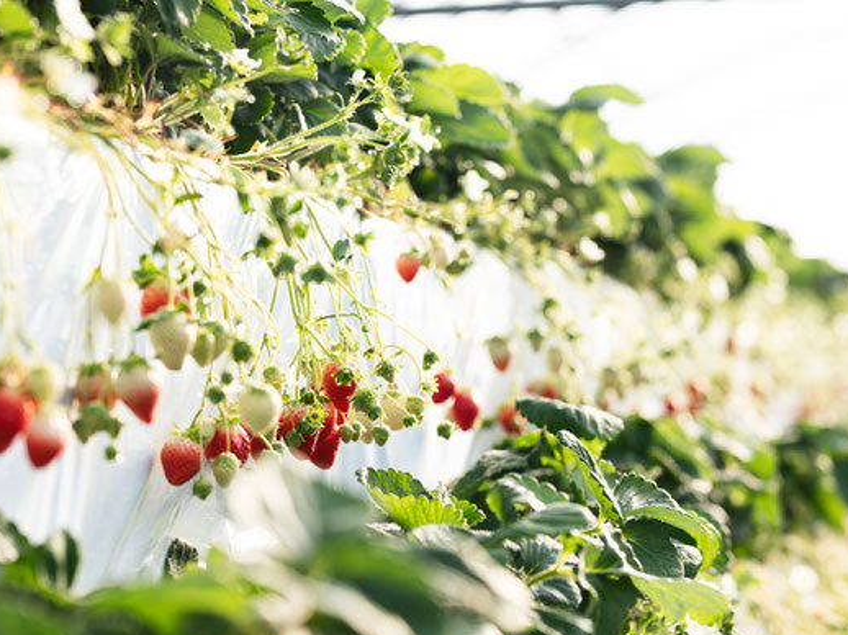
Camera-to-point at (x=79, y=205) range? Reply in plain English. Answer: It's roughly 83.0 cm from the lens.
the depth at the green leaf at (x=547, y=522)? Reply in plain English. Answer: Maybe 83.6 cm.
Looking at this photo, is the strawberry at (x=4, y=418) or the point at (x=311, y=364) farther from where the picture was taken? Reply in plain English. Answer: It's the point at (x=311, y=364).
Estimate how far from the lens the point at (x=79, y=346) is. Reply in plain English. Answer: The camera is 82.6 cm from the point at (x=79, y=346).
